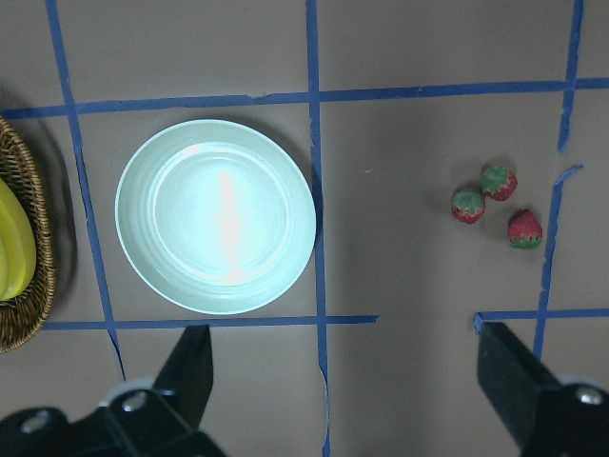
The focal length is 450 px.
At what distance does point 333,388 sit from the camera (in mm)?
518

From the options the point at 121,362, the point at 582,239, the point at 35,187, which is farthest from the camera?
the point at 121,362

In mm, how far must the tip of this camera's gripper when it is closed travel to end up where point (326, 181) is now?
300

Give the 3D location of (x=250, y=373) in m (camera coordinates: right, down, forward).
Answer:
(-0.071, 0.170, 0.516)

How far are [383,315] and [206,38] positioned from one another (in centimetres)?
33.3

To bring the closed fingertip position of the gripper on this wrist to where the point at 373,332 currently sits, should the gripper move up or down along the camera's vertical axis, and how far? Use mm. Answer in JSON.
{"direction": "down", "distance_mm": 79}

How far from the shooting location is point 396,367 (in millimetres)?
508

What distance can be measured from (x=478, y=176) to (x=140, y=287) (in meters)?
0.37

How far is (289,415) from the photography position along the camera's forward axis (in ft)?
1.74

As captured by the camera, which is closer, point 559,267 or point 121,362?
point 559,267

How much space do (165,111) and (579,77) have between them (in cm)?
39.2

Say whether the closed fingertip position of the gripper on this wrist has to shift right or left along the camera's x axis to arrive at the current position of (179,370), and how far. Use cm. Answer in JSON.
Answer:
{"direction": "left", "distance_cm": 4.5}

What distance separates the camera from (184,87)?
1.395 ft

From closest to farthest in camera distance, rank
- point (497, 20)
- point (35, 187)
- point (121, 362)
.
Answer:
point (497, 20) → point (35, 187) → point (121, 362)

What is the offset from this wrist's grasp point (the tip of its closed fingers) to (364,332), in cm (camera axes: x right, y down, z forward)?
(4.7, 7.9, 33.6)

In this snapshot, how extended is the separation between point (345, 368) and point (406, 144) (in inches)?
10.25

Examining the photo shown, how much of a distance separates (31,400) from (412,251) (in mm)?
487

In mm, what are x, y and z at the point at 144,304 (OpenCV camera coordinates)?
(-186, 86, 494)

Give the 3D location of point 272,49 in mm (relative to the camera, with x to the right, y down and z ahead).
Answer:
(-37, -164, 413)

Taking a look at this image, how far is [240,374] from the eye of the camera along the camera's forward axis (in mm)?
517

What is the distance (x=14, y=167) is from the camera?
0.44 meters

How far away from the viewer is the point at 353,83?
0.42 metres

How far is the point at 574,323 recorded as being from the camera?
484 mm

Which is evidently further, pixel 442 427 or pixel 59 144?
pixel 442 427

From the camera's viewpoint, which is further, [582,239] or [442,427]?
[442,427]

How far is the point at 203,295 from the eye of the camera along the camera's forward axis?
47.2cm

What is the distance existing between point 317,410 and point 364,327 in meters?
0.12
